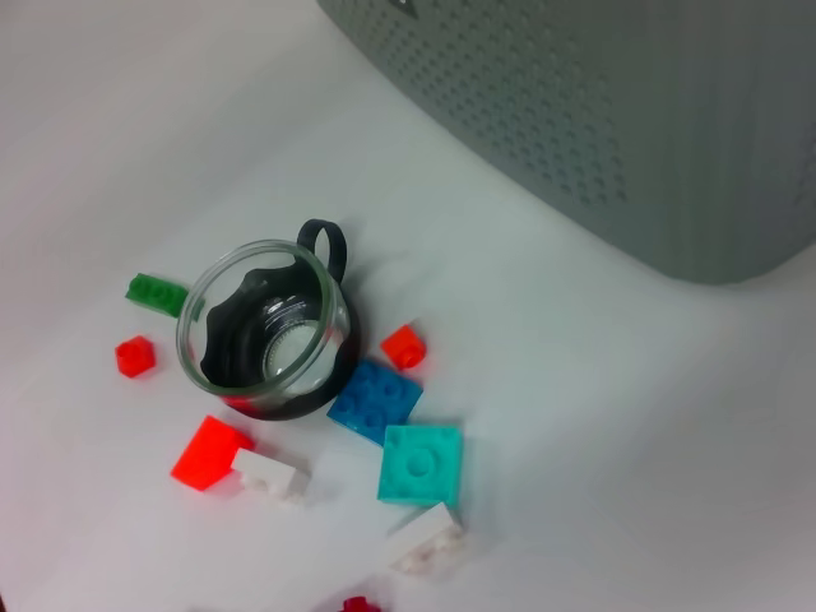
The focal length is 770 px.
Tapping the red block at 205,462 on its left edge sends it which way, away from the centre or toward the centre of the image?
toward the centre
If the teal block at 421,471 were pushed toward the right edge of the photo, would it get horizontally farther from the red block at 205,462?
yes
